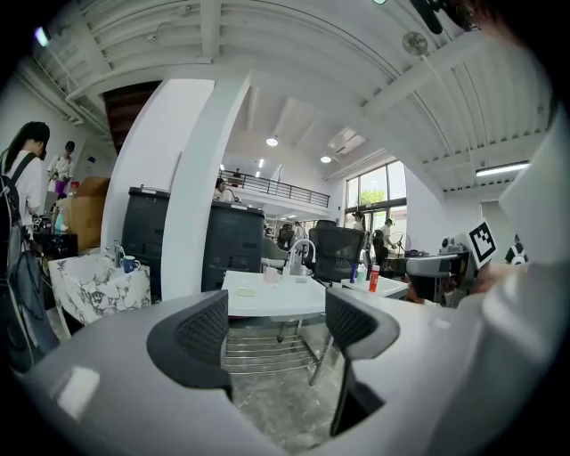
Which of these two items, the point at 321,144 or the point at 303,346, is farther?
the point at 321,144

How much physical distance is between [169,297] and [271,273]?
0.701 metres

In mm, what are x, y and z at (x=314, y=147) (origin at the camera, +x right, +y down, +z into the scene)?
(1618, -3943, 6058)

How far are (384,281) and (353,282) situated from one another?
0.455 metres

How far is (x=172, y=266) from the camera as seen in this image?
657 millimetres

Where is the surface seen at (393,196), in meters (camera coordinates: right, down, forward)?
(4.517, -1.218, 4.511)

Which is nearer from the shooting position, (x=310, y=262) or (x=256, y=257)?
(x=256, y=257)

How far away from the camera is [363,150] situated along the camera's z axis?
496.3cm

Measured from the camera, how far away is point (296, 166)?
692.5 centimetres

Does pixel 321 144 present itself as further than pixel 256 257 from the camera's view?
Yes

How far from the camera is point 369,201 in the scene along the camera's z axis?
5672 mm

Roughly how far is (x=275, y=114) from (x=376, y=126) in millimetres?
4976

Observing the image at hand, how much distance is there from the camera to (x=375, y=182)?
535.8cm

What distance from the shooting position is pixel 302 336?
1.010 m

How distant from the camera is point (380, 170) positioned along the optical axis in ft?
16.603

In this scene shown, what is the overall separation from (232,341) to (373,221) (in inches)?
259.45

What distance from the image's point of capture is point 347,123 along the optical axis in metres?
1.440

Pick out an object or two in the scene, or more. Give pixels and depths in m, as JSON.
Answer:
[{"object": "table", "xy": [267, 298], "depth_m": 0.667}]
